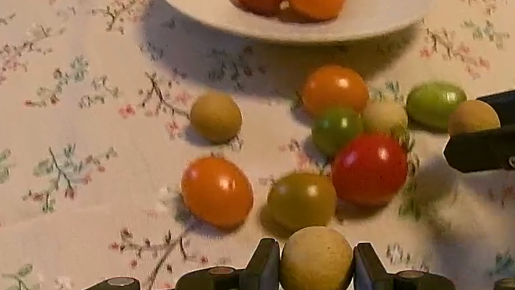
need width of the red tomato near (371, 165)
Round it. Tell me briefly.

Probably around 4 cm.

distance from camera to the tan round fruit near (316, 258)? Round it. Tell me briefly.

Roughly 14 cm from the viewpoint.

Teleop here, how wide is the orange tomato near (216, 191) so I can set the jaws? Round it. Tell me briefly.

3 cm wide.

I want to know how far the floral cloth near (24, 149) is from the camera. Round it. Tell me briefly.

Roughly 24 cm.

